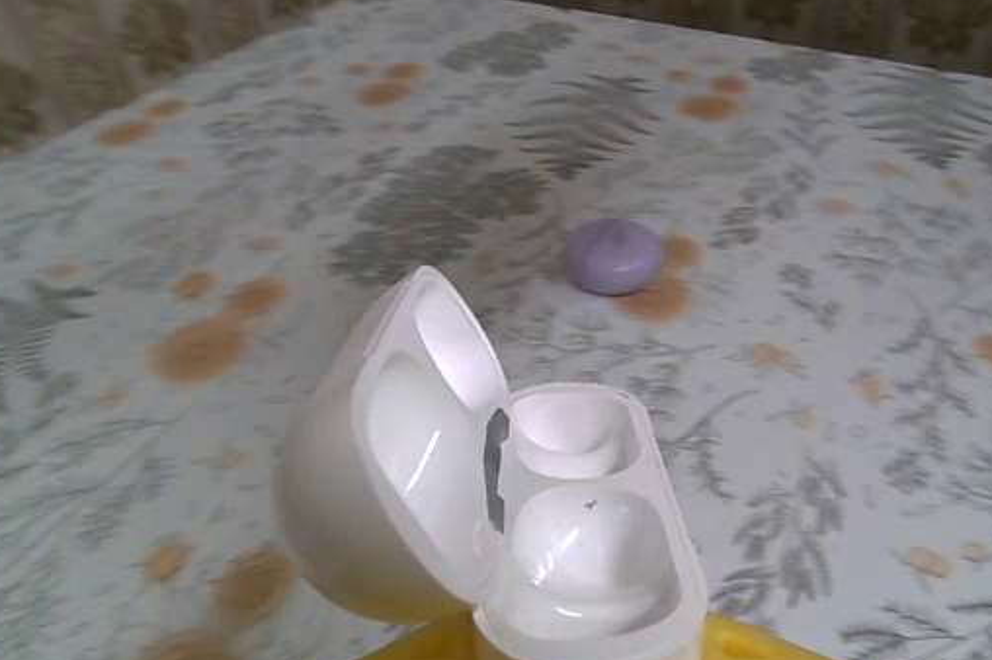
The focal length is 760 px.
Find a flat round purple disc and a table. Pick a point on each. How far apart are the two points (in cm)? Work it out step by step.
Flat round purple disc: at (616, 258), depth: about 37.3 cm
Table: at (957, 239), depth: about 41.0 cm
Offset in the image plane: about 18.8 cm
Depth offset = 41.0 - 37.3 = 3.7 cm
Straight-line distance = sqrt(offset in the image plane^2 + depth offset^2) = sqrt(18.8^2 + 3.7^2) = 19.2 cm
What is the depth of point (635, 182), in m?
0.460
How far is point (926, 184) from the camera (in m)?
0.450
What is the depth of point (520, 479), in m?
0.084
